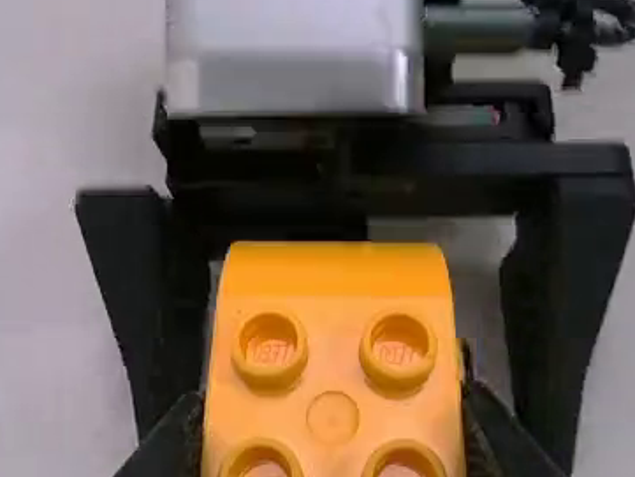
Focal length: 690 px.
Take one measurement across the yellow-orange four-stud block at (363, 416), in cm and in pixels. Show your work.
True span: about 3.2 cm
Opposite edges: (204, 416), (463, 416)
Span in pixels = 463 - 204 = 259 px
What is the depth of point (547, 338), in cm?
15.6
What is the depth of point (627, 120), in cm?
26.9
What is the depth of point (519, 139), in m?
0.163
